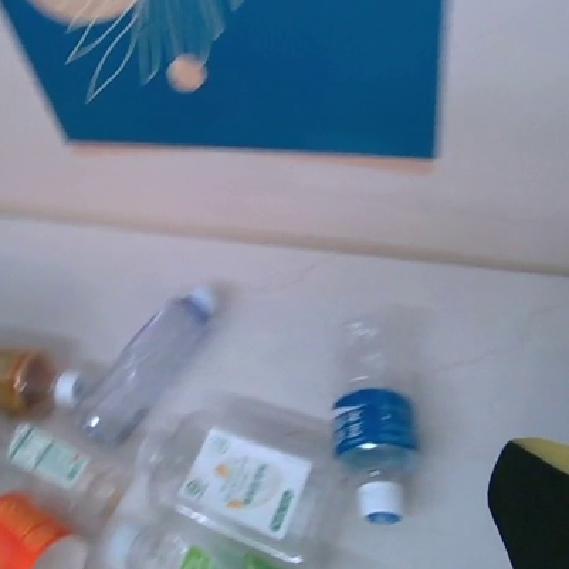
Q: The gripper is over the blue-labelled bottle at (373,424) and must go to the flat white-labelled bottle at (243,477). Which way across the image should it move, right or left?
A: left
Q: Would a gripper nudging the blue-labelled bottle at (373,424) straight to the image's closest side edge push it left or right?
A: right
